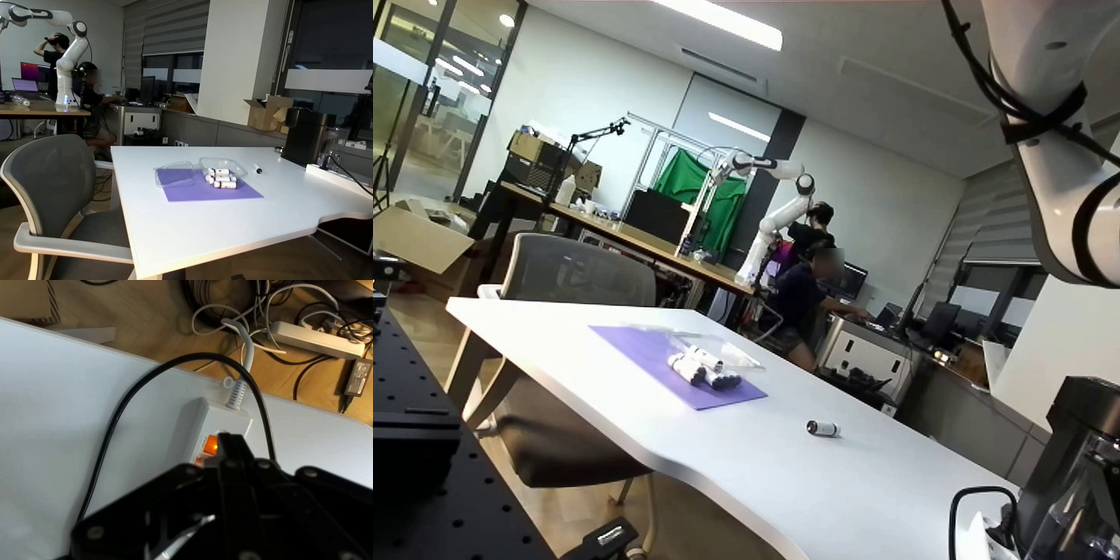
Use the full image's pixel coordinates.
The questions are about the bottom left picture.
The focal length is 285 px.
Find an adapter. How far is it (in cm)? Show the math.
Pixel: (359, 377)
Opposite edges: (350, 397), (365, 359)
Size in pixels = sqrt((365 - 350)^2 + (397 - 359)^2) = 41 px
Real size ≈ 14.4 cm
Distance = focal length * real size / size in pixels = 285 * 14.4 / 41 = 100.1 cm
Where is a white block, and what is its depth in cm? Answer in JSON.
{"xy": [316, 340], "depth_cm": 94.2}
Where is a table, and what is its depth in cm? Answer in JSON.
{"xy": [7, 396], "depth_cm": 30.9}
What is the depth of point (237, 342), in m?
1.02
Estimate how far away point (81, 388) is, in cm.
30.7
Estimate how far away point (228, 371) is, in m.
1.05
